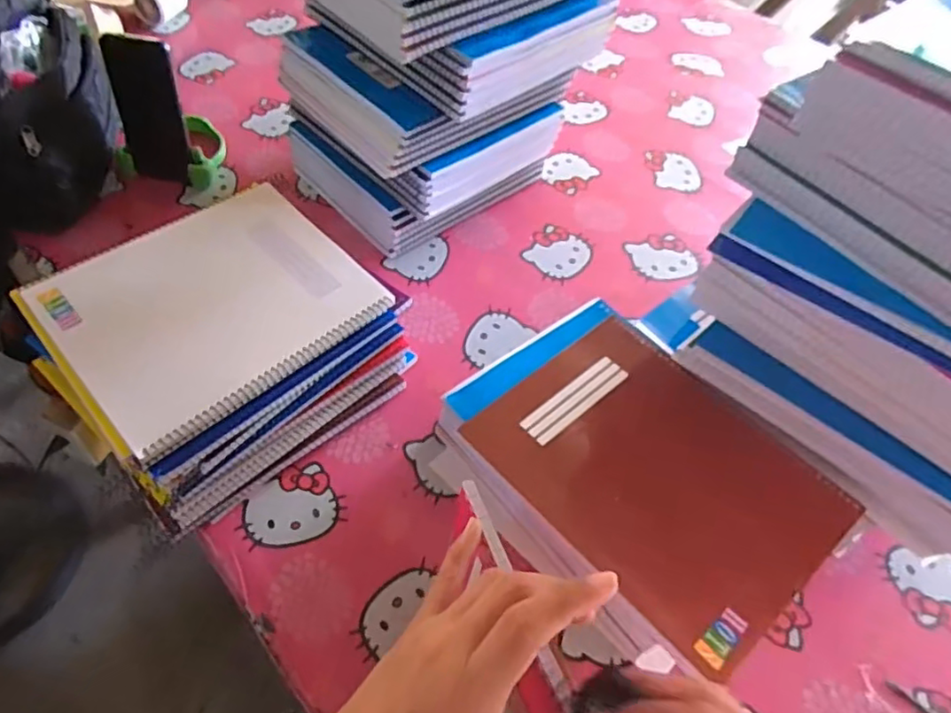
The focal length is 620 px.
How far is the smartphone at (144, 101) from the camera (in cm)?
70.1
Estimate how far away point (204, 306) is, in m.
0.530
